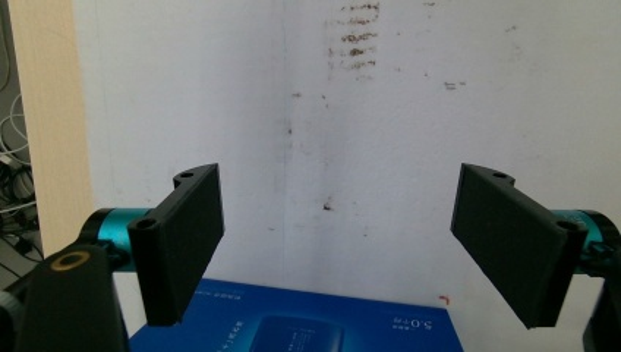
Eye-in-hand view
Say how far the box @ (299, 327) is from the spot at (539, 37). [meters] 0.290
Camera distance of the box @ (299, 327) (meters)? 0.252
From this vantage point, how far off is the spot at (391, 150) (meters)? 0.270
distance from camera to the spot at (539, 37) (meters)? 0.239
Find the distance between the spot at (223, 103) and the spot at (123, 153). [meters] 0.117
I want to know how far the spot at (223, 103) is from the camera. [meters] 0.287
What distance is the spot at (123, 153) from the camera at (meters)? 0.313
